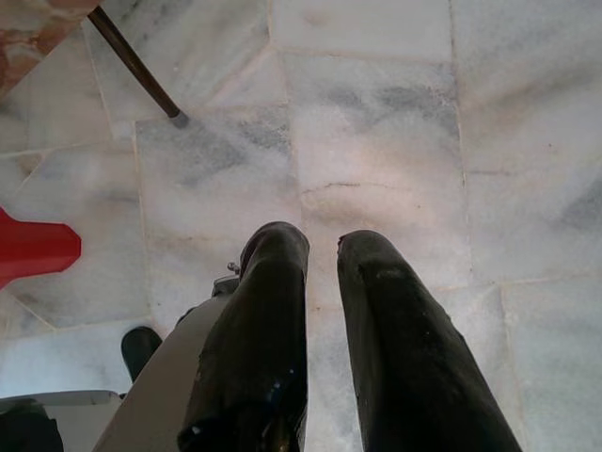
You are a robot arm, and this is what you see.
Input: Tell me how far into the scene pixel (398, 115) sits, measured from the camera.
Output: 64.2 cm
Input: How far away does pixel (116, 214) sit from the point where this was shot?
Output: 64.8 cm
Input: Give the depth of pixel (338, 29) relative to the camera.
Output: 64.0 cm
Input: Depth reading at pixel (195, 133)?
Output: 64.8 cm
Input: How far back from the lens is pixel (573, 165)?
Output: 63.0 cm
